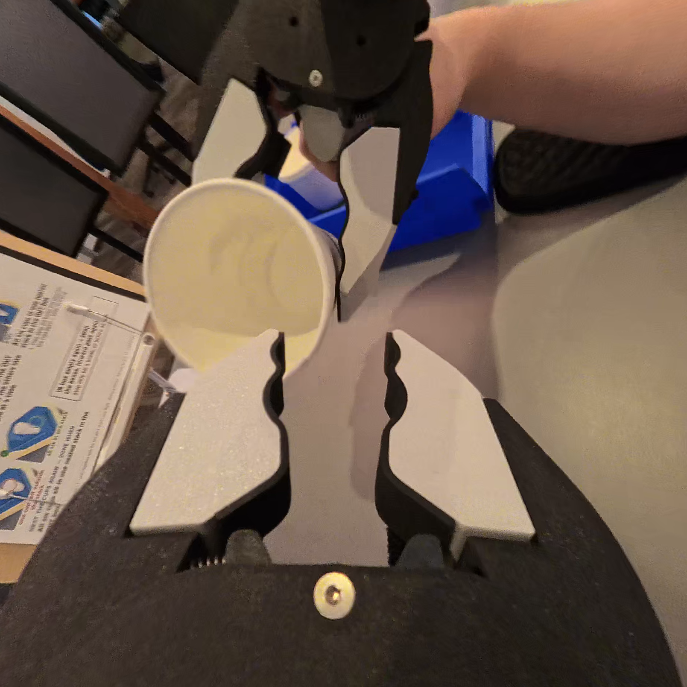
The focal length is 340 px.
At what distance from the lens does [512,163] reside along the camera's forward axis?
38.2cm

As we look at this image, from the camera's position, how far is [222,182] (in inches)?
5.41

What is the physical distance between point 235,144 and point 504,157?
13.29 inches

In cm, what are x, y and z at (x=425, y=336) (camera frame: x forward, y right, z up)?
(38.1, 9.1, 0.7)

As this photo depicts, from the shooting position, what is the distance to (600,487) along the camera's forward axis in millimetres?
255

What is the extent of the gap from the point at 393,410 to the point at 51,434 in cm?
42.5

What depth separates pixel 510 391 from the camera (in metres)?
0.313

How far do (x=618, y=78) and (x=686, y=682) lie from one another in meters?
0.375

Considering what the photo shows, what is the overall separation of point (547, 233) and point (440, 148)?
0.209m

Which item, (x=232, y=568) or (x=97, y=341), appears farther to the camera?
(x=97, y=341)

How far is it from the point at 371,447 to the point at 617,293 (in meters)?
0.263

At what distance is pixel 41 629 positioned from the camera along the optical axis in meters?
0.046

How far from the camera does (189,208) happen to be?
0.149 meters

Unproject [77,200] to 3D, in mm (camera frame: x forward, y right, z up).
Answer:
(944, -727, 387)

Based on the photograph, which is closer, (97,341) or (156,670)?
(156,670)

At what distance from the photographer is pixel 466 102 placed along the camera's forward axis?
235 mm

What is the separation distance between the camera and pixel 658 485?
0.784 ft

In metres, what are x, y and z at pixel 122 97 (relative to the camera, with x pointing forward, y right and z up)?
(0.794, -0.502, 0.557)

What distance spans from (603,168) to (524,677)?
1.351 ft

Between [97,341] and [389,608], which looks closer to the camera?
[389,608]

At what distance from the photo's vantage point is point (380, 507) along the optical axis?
0.076m
